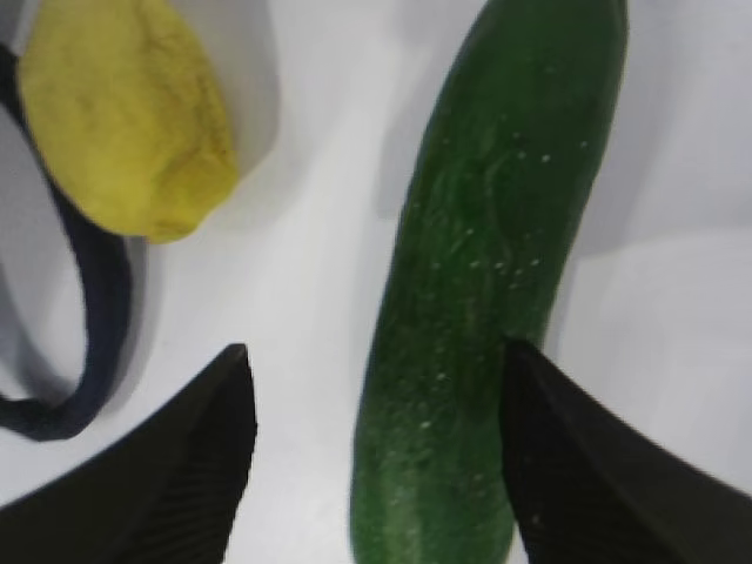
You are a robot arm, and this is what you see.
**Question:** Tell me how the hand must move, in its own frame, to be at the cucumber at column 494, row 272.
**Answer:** 2.5 cm right, 2.2 cm up, 0.7 cm forward

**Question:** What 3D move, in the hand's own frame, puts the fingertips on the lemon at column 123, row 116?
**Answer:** 6.4 cm left, 4.5 cm up, 5.7 cm forward

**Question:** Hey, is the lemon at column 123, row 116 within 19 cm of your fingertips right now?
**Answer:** yes

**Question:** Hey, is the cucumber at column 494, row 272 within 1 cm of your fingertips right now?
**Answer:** no

